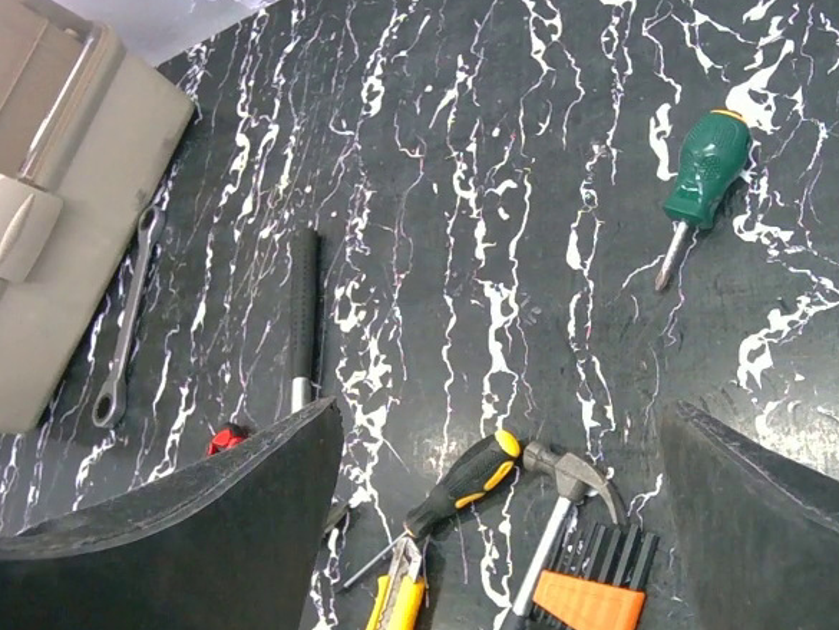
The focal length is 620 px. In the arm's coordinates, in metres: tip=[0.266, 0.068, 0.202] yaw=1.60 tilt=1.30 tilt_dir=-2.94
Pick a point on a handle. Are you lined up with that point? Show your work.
Handle: at (485, 464)
Where the gripper would land if lowered vertically: (699, 492)
Gap right in the picture ≈ -0.108 m
Gap up in the picture ≈ 0.020 m
Picture right, in the arm's axes = (cos(yaw), sin(yaw)) = (cos(1.60), sin(1.60)) = (-0.029, 1.000)
Picture up, in the arm's axes = (-sin(yaw), cos(yaw)) = (-1.000, -0.029)
Move = gap right × picture right + gap up × picture up = -0.108 × (-0.029, 1.000) + 0.020 × (-1.000, -0.029) = (-0.017, -0.109) m
Goal = tip + move = (0.266, 0.068) + (-0.017, -0.109) = (0.249, -0.041) m
Distance to move = √((-0.017)² + (-0.109)²) = 0.110 m
Lined up (within 0.02 m)? 0.110 ≥ 0.02, so no
